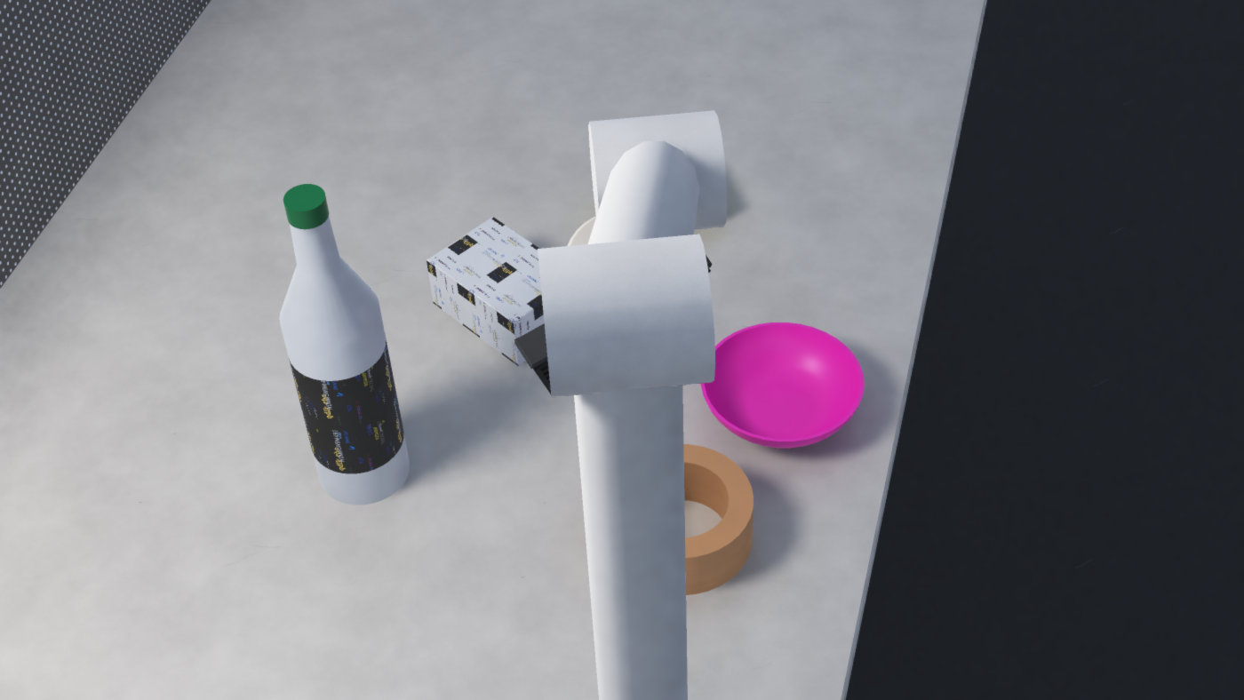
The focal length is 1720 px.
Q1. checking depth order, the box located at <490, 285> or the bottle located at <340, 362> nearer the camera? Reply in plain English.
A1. The bottle, I think.

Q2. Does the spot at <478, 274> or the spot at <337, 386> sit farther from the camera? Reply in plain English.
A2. The spot at <478, 274> is further away.

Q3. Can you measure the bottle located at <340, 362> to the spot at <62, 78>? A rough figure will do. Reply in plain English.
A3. That's roughly 0.6 m.

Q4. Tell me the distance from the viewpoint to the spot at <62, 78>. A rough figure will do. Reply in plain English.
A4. Roughly 1.7 m from the viewpoint.

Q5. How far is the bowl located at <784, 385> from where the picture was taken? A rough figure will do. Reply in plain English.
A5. 1.5 m from the camera.

